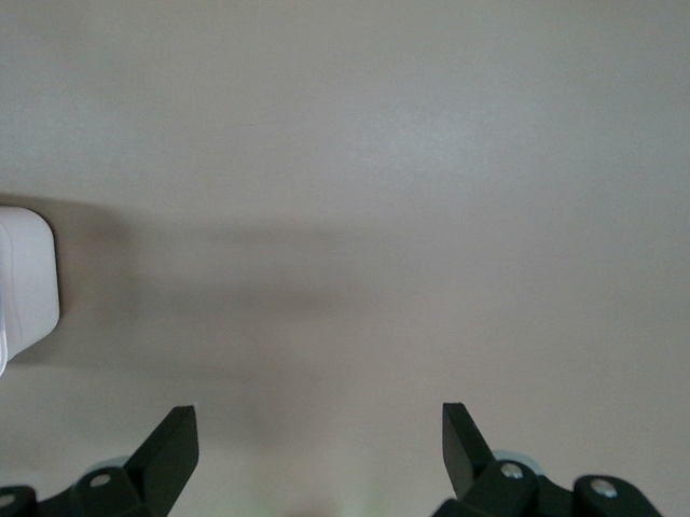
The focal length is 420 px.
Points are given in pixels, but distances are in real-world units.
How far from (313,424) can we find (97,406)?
1.127 ft

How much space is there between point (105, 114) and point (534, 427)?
2.547ft

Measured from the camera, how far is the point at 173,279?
612 millimetres

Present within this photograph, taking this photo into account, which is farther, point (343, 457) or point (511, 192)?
point (343, 457)

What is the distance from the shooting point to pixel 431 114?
556 mm

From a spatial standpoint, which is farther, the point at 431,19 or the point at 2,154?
the point at 2,154

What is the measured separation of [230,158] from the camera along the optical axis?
57.6cm

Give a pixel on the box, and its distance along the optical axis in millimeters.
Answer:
[22,281], 518 millimeters

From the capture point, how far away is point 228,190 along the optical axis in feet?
1.916

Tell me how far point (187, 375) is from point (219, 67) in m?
0.451

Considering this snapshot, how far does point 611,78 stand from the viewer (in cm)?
54.0

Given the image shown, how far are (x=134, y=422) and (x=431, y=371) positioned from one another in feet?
1.564

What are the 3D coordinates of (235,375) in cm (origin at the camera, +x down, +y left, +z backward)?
(17.7, 17.2, -63.8)

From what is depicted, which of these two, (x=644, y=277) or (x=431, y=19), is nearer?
(x=431, y=19)

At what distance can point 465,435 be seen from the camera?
122 mm

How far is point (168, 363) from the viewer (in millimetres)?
638

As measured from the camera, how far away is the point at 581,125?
0.553 meters

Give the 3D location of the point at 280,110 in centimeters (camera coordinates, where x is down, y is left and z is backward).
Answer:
(-20.2, 9.0, -56.1)
